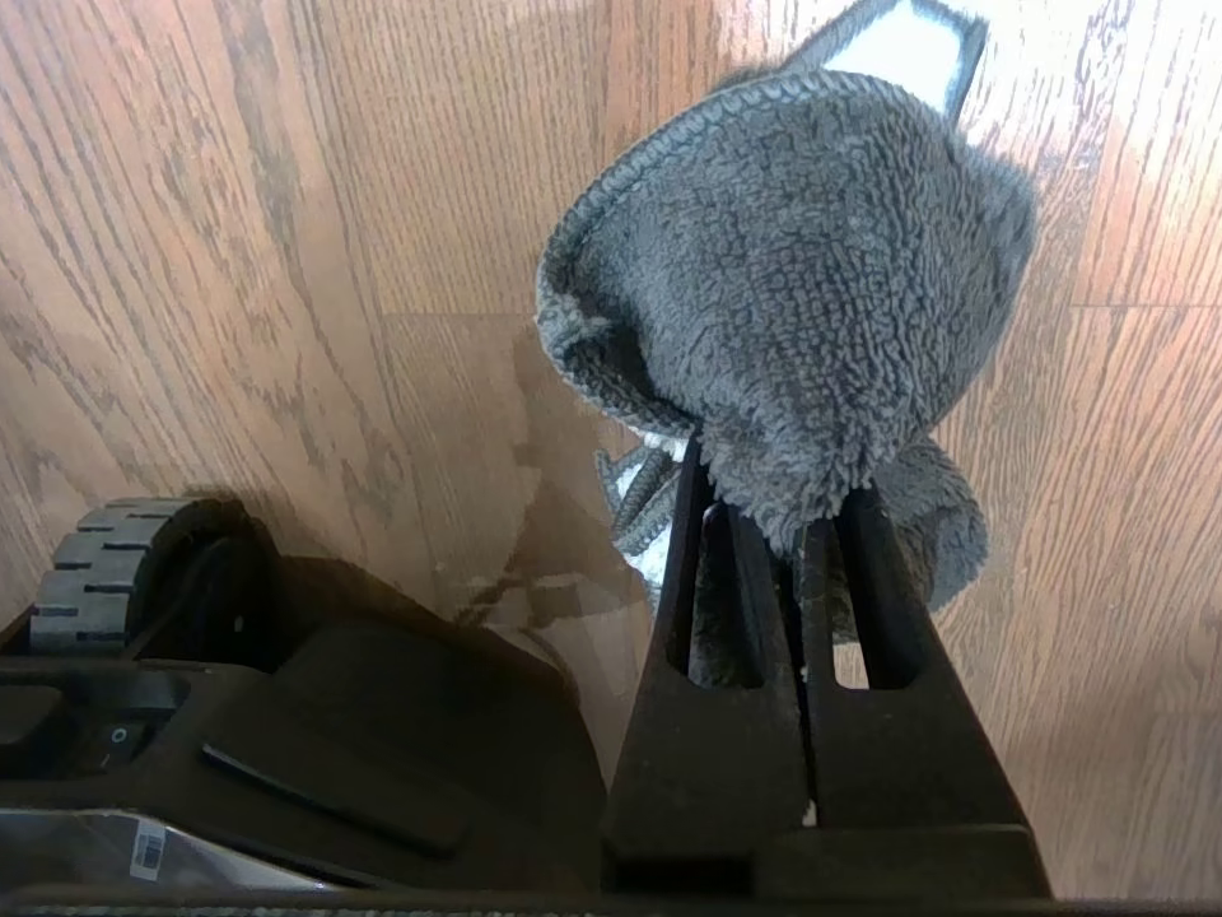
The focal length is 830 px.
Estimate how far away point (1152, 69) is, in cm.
39.3
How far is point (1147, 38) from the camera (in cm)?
38.7
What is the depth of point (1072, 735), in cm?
60.6
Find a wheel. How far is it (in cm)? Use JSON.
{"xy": [166, 558], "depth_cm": 44.3}
